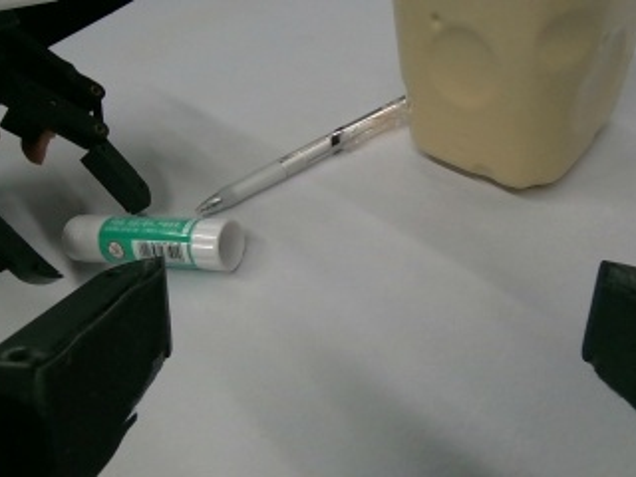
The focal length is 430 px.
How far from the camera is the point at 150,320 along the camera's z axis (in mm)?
79

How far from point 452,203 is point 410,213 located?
0.020 m

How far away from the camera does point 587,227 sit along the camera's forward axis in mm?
175

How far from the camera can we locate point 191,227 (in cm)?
20.4

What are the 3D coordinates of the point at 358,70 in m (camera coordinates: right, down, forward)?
(0.028, -0.116, 0.298)

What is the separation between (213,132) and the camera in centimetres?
29.8

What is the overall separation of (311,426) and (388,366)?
1.41 inches

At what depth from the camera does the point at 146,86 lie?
1.214 feet

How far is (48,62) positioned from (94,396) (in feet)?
0.713

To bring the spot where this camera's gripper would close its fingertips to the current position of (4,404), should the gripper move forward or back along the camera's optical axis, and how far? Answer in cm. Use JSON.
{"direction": "back", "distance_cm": 5.8}

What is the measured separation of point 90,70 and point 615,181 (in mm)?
448

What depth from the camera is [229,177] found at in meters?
0.261

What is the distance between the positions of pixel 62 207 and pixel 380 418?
0.250m

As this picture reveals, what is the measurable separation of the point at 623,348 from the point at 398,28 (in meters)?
0.152

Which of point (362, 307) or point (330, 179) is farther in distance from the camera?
point (330, 179)

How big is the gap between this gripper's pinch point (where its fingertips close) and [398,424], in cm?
7.0

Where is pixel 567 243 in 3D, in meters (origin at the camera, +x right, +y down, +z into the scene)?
(0.102, 0.002, 0.173)

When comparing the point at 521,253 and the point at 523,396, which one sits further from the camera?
the point at 521,253

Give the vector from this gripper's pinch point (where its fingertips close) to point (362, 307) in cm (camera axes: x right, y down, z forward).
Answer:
(0.7, 2.2, 6.9)

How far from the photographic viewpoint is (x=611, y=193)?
0.596ft

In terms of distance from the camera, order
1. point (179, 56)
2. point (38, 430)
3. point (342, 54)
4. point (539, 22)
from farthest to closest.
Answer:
point (179, 56) → point (342, 54) → point (539, 22) → point (38, 430)

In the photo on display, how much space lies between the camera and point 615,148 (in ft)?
0.645

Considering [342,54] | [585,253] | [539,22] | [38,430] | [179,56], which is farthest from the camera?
[179,56]

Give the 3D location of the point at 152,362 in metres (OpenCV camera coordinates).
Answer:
(-0.030, 0.023, 0.080)

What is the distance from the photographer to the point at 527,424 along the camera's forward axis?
0.451ft

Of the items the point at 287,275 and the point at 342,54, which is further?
the point at 342,54

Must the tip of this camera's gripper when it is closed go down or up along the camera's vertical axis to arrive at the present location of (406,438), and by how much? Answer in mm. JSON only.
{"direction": "down", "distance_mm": 61}
